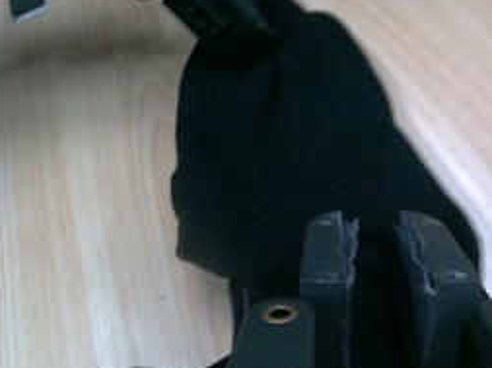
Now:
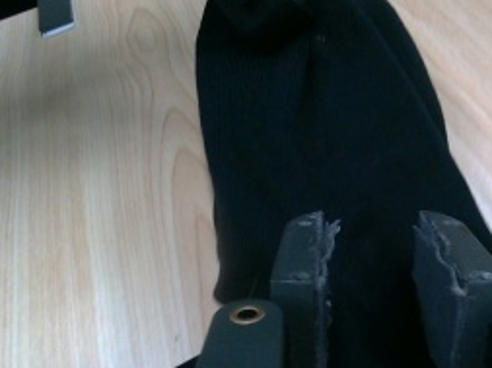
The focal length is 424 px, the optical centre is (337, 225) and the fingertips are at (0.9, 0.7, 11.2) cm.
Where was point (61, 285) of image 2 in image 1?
[50, 256]
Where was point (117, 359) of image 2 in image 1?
[107, 321]
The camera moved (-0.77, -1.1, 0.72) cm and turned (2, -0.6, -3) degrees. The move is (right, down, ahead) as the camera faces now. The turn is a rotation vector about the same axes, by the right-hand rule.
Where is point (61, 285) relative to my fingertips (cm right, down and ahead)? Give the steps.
In image 1: (50, 256)
Lens distortion: small
With the camera's turn undone = (50, 256) rotated by (-2, 0.6, 3) degrees = (54, 256)
Parallax in y = 256 - 285 = -29 px
Pixels from centre = 256 - 225 = 31 px
Depth = (focal length * move down - pixels from centre * move ahead) / parallax = (424 * (-1.1) - 31 * 0.72) / (-29) = (-466.4 - 22.32) / (-29) = -488.72 / (-29) = 16.9 cm
Right of the camera = (x - centre x) * depth / focal length = (61 - 337) * 16.9 / 424 = -11.0 cm
Down from the camera = (y - centre y) * depth / focal length = (285 - 225) * 16.9 / 424 = 2.4 cm
From the fingertips = (right, down, depth) - fingertips = (-11.0, 2.4, 16.9) - (0.9, 0.7, 11.2) = (-11.9, 1.7, 5.7) cm
Would closing now pinch that exact spot? no
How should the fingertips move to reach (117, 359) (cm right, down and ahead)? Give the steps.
In image 1: (107, 321)
Lens distortion: small
With the camera's turn undone = (107, 321) rotated by (-2, 0.6, 3) degrees = (106, 324)
Parallax in y = 324 - 359 = -35 px
Pixels from centre = 324 - 225 = 99 px
Depth = (focal length * move down - pixels from centre * move ahead) / parallax = (424 * (-1.1) - 99 * 0.72) / (-35) = (-466.4 - 71.28) / (-35) = -537.68 / (-35) = 15.4 cm
Right of the camera = (x - centre x) * depth / focal length = (117 - 337) * 15.4 / 424 = -8.0 cm
Down from the camera = (y - centre y) * depth / focal length = (359 - 225) * 15.4 / 424 = 4.9 cm
From the fingertips = (right, down, depth) - fingertips = (-8.0, 4.9, 15.4) - (0.9, 0.7, 11.2) = (-8.9, 4.2, 4.2) cm
Would closing now pinch that exact spot? no
